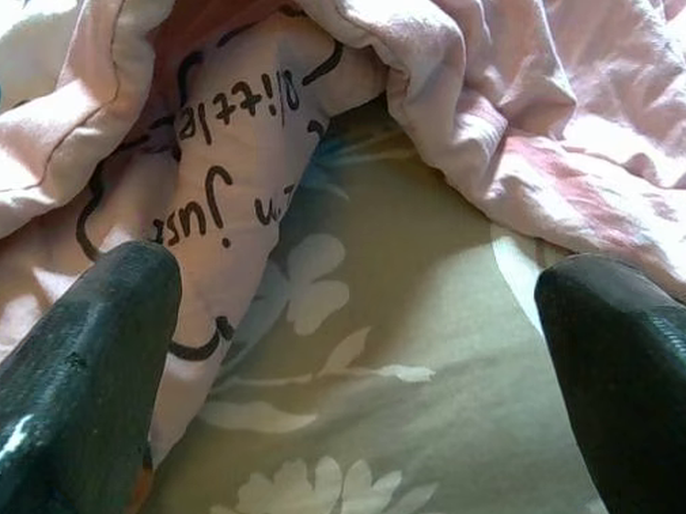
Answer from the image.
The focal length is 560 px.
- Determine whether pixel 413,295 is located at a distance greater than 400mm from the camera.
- no
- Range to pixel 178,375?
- 175mm or so.
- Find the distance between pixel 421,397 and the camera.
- I'd say 203mm.
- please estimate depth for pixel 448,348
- That's 207mm.
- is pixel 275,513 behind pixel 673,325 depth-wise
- yes
